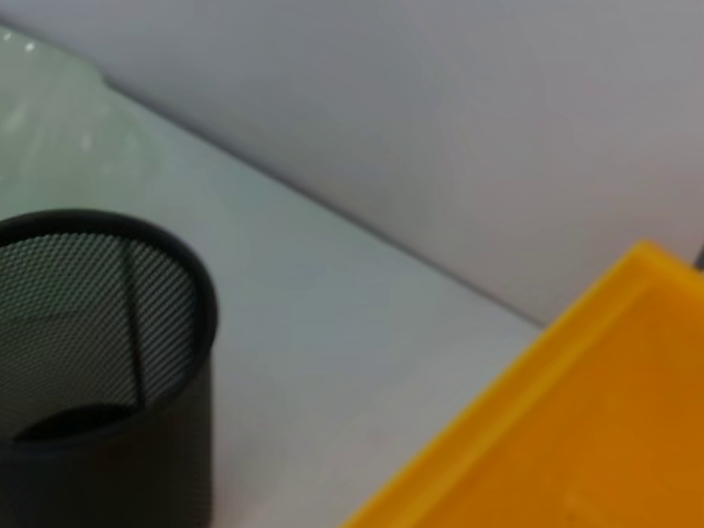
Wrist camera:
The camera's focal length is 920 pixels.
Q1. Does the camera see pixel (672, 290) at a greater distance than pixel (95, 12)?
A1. No.

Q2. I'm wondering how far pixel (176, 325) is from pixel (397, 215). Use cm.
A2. 16.9

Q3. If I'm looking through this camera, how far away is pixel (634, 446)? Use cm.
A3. 31.1

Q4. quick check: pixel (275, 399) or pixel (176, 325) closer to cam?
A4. pixel (176, 325)

